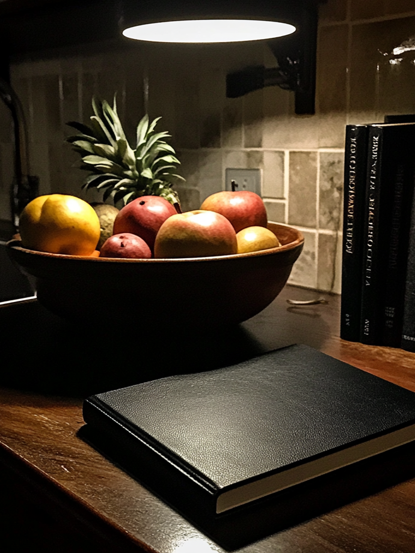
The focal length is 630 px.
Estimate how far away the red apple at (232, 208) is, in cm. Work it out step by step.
Edges: (200, 208), (265, 207)
Physical size ≈ 10.1 cm
Apparent size = √((265 − 200)² + (208 − 207)²) = 65 px
Distance = focal length × physical size ÷ apparent size = 630 × 10.1 ÷ 65 = 97.9 cm
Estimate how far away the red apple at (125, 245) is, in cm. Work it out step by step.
Edges: (100, 249), (150, 249)
Physical size ≈ 6.6 cm
Apparent size = 150 − 100 = 50 px
Distance = focal length × physical size ÷ apparent size = 630 × 6.6 ÷ 50 = 83.2 cm
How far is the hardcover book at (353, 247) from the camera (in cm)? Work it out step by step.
Edges: (357, 125), (348, 340)
Physical size ≈ 31.2 cm
Apparent size = √((357 − 348)² + (340 − 125)²) = 215 px
Distance = focal length × physical size ÷ apparent size = 630 × 31.2 ÷ 215 = 91.4 cm
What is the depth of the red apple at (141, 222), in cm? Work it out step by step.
Edges: (113, 233), (177, 213)
Physical size ≈ 9.6 cm
Apparent size = √((177 − 113)² + (233 − 213)²) = 67 px
Distance = focal length × physical size ÷ apparent size = 630 × 9.6 ÷ 67 = 90.3 cm
